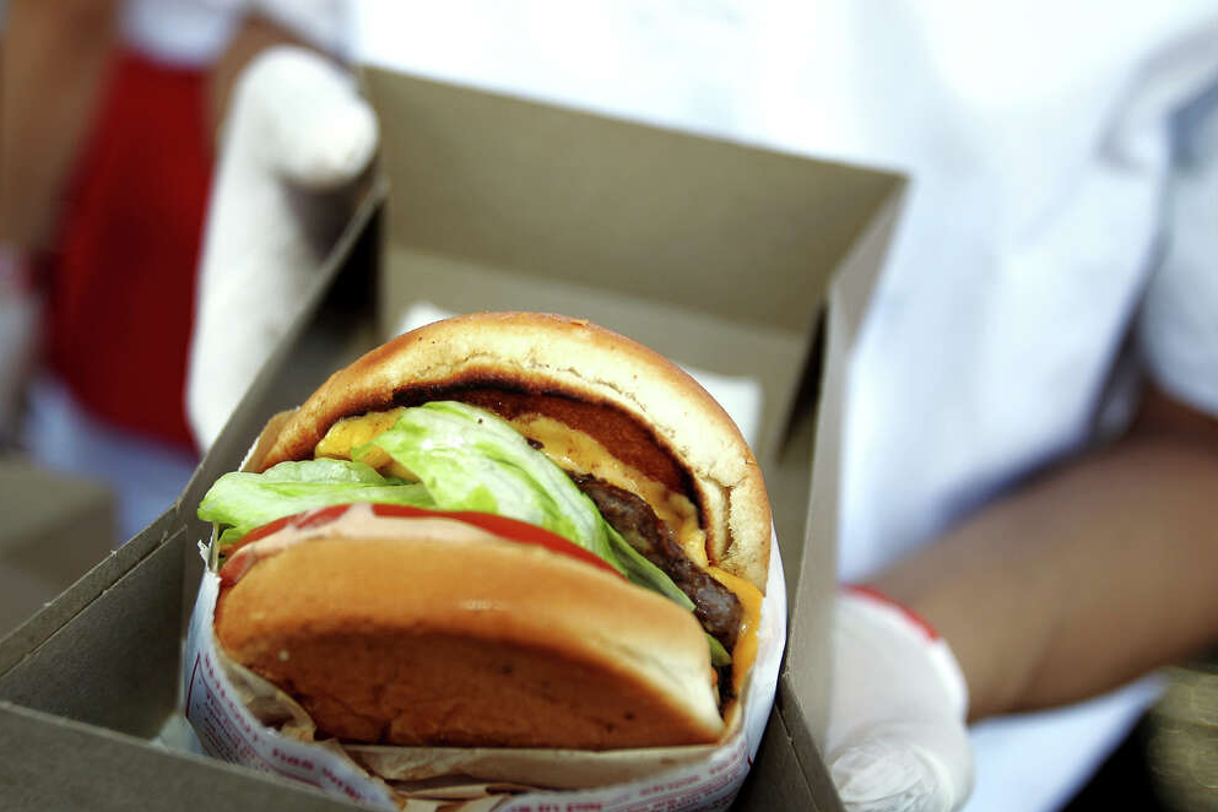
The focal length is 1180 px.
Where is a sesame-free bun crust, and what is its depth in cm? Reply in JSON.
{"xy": [470, 644], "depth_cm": 21.3}
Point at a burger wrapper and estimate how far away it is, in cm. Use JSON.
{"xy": [499, 783], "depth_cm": 24.4}
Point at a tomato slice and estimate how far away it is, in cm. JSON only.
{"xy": [407, 510], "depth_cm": 23.1}
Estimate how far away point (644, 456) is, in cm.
26.7
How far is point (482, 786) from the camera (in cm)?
24.5
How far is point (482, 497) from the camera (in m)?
0.235
